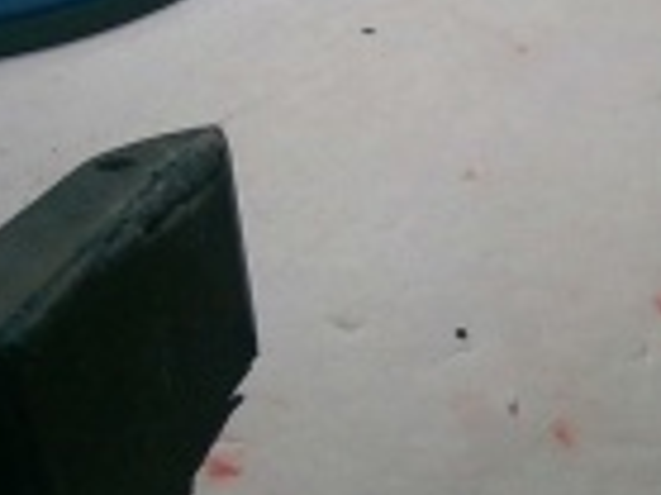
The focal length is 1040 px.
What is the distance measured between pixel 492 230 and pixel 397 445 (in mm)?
43

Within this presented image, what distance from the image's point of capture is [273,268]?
169 millimetres

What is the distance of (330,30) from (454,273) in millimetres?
66

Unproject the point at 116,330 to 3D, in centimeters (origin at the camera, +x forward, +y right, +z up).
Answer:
(8.0, -1.5, -0.6)

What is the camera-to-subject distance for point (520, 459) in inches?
5.62

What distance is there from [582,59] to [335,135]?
0.171 ft

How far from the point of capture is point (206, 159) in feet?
0.32

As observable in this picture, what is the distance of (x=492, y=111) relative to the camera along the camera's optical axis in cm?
19.1

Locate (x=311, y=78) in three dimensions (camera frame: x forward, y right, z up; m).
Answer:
(0.200, -0.002, 0.031)

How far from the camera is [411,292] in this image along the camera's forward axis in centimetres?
16.4

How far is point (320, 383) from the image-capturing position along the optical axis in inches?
6.07

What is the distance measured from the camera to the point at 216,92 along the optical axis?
198 millimetres

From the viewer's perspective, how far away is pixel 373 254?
170 mm

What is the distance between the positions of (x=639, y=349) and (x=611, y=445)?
18 mm

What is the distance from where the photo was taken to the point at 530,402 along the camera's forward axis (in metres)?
0.15

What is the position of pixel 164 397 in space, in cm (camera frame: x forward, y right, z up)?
(8.7, -1.2, -1.2)
